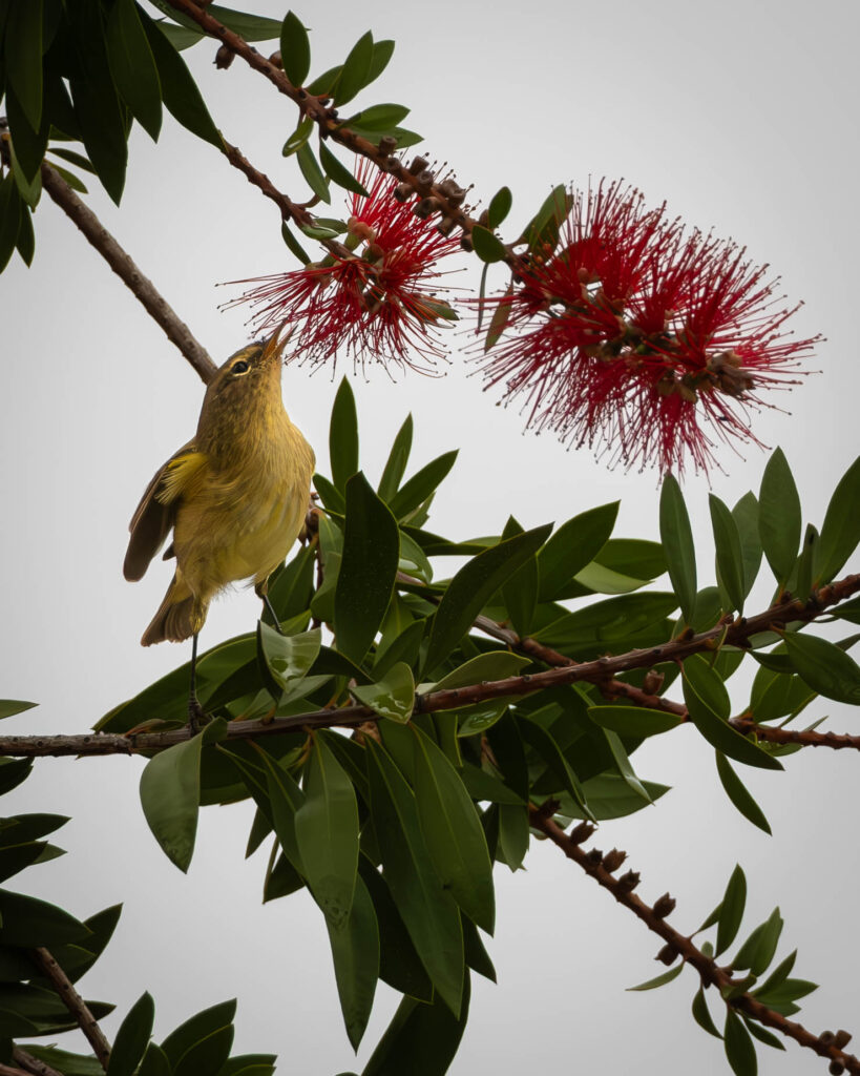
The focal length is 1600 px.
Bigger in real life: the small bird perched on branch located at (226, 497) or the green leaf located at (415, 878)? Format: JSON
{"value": "small bird perched on branch"}
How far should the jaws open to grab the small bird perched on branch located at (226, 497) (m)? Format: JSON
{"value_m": 0.05}
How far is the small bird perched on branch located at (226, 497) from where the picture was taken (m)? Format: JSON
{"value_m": 0.49}
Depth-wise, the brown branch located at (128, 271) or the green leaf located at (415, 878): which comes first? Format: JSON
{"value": "green leaf"}
